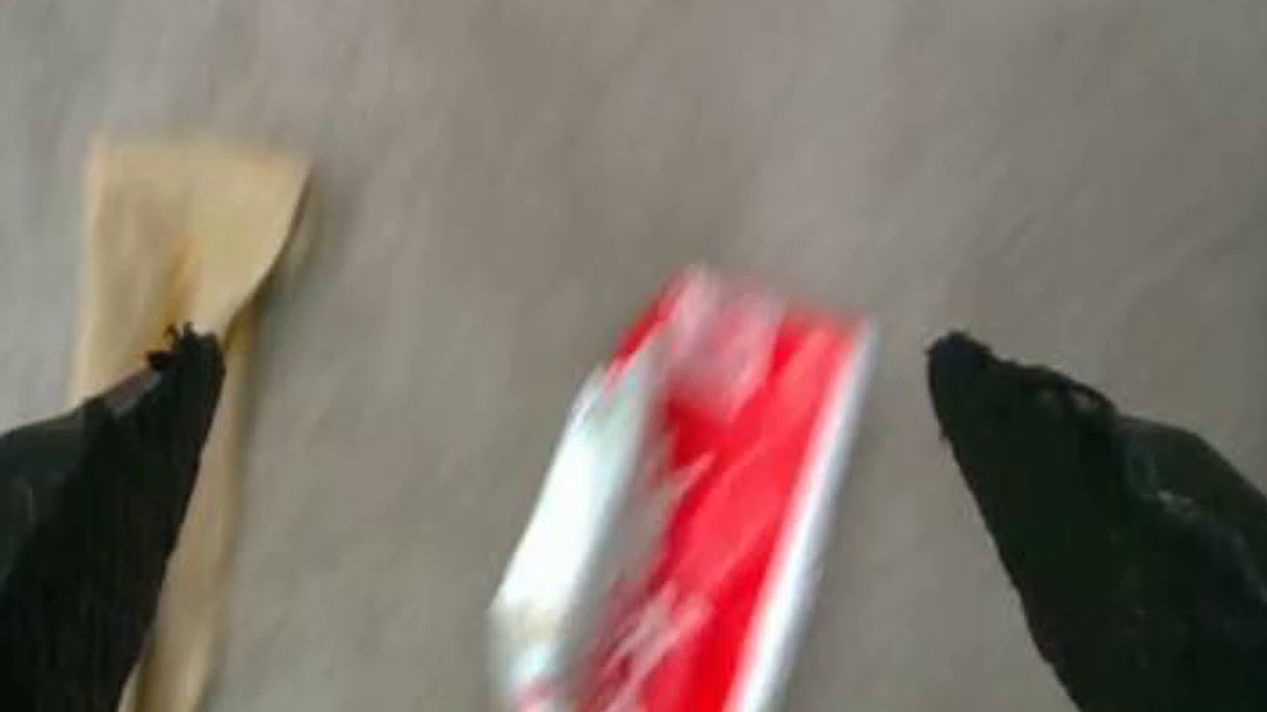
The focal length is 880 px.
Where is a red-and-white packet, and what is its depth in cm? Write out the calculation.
Location: (653, 601)
Opposite edges: (516, 552), (798, 636)
Apparent size = √((798 − 516)² + (636 − 552)²) = 294 px
Actual size ≈ 9.7 cm
Distance from the camera = focal length × actual size / apparent size = 880 × 9.7 / 294 = 29.0 cm
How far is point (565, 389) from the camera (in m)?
0.324
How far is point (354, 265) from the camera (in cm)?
35.2
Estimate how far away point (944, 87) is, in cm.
30.7
